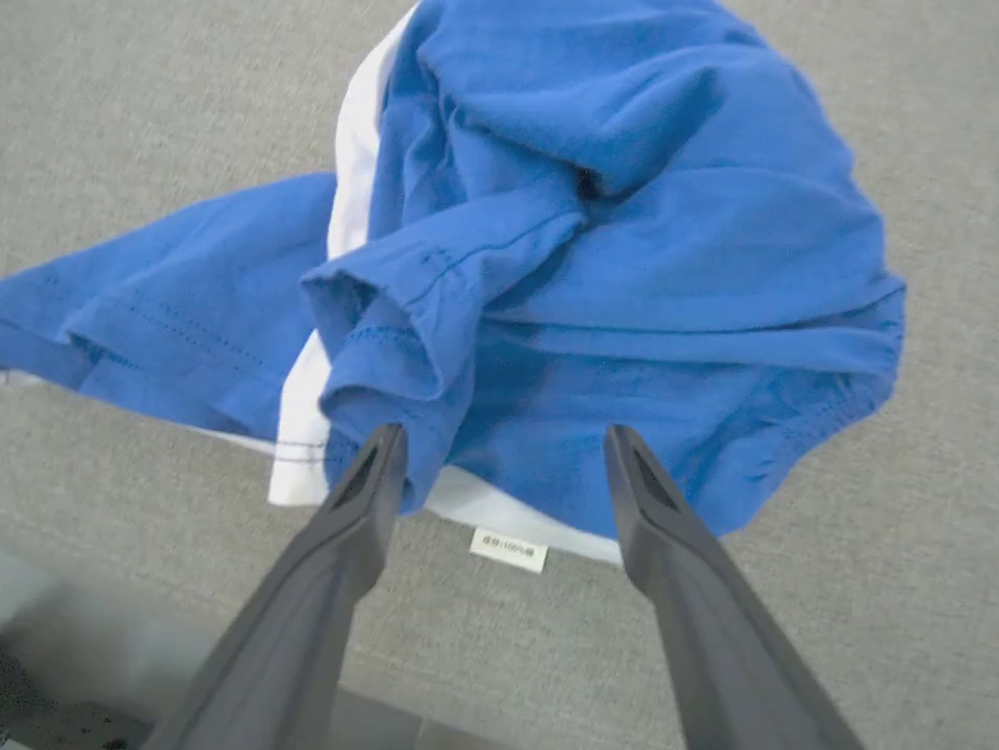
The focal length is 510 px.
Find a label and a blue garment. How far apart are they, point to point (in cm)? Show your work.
Label: at (502, 548), depth ≈ 18.1 cm
Blue garment: at (617, 269), depth ≈ 13.4 cm
Gap across the image ≈ 9.4 cm
Depth gap = 18.1 - 13.4 = 4.7 cm
Distance = √(gap across the image² + depth gap²) = √(9.4² + 4.7²) = 10.5 cm
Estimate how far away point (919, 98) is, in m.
0.236
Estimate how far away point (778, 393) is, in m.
0.148
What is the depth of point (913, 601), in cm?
17.0
